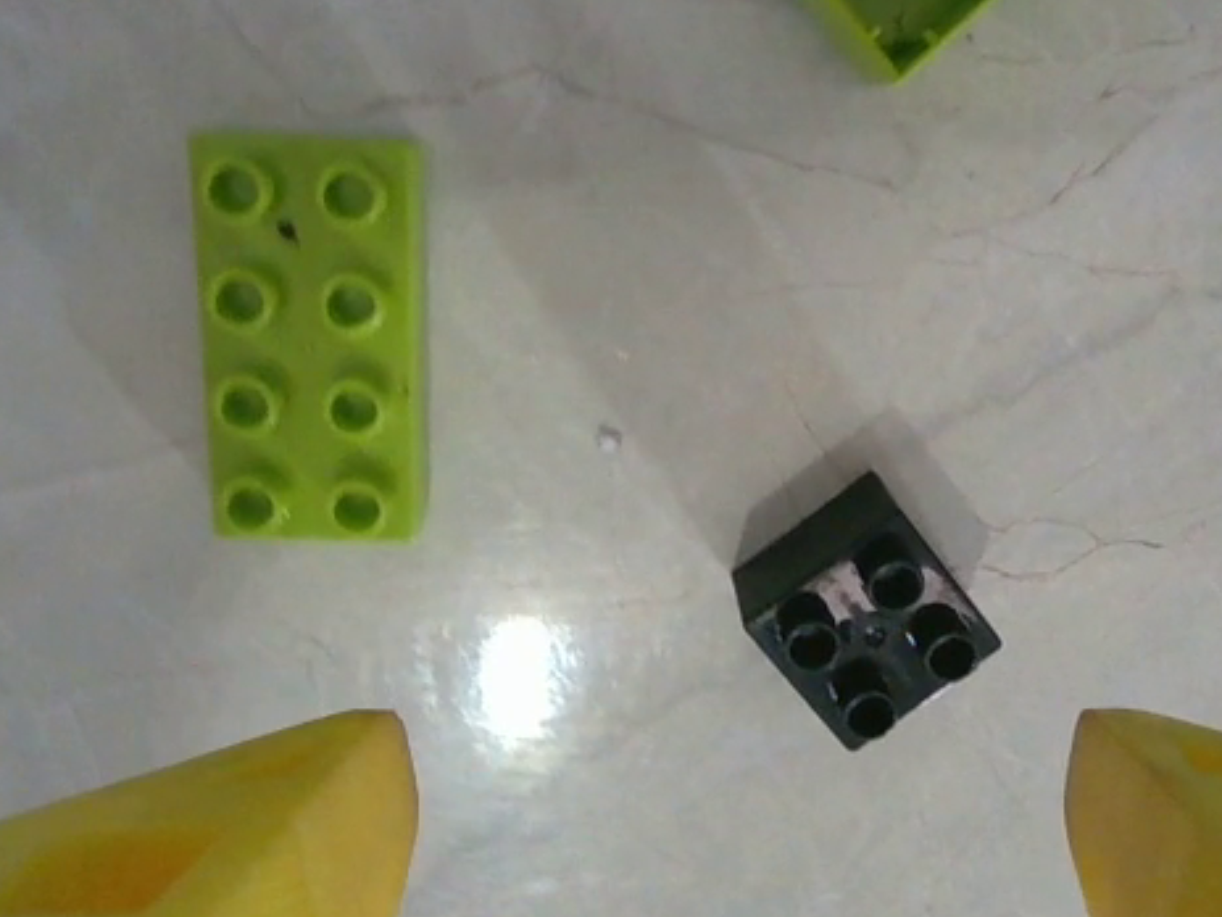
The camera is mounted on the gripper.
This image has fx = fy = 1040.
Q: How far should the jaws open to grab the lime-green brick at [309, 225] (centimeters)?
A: about 3.2cm
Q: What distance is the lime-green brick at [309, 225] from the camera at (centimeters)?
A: about 15.2cm
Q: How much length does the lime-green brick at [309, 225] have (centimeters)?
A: about 6.1cm
